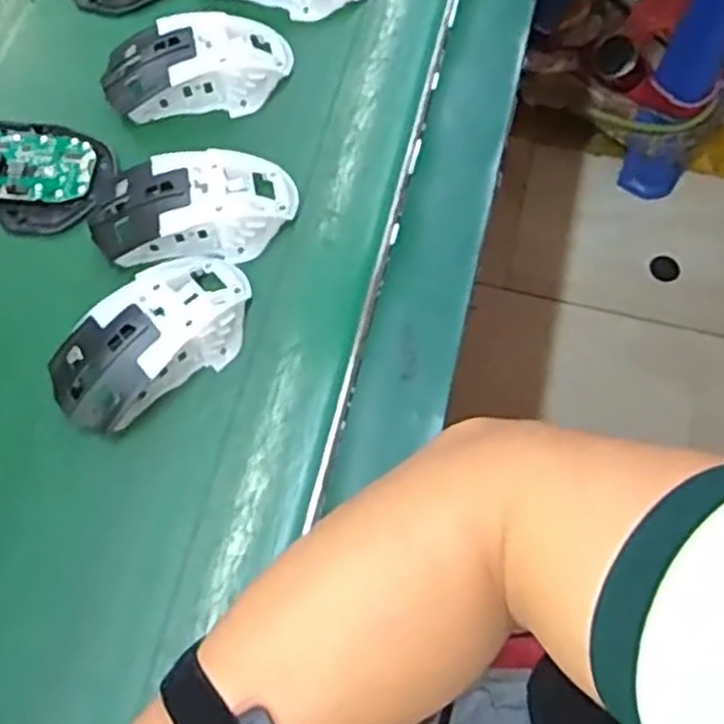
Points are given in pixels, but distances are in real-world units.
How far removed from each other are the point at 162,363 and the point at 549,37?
0.966 meters

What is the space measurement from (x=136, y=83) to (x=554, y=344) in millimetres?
860

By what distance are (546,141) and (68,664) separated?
113.4 centimetres

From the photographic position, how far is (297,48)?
51.5cm

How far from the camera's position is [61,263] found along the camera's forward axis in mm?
449

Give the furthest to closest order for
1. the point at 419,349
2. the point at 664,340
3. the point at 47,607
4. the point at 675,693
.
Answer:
the point at 664,340
the point at 419,349
the point at 47,607
the point at 675,693

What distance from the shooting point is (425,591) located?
31.9 cm

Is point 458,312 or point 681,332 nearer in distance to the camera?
point 458,312

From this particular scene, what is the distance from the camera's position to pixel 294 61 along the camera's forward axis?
504mm

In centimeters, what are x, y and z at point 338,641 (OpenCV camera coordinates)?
(-0.9, 11.0, 32.0)

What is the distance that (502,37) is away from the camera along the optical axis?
0.510 m

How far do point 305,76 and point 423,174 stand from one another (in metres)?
0.107

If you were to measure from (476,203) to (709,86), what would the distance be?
85.7cm

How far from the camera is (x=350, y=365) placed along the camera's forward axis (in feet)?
1.426

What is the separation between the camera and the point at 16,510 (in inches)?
15.81

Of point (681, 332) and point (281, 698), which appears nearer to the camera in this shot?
point (281, 698)

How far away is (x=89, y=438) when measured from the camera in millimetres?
412

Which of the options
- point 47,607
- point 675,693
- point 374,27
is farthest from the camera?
point 374,27

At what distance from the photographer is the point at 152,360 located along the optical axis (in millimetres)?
403

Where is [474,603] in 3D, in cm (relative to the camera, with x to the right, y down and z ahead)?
(4.4, 9.5, 32.1)

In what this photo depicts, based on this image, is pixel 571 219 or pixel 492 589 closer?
pixel 492 589

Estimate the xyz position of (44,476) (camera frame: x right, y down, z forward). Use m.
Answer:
(-0.162, 0.058, 0.407)

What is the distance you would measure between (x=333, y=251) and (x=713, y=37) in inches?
34.41
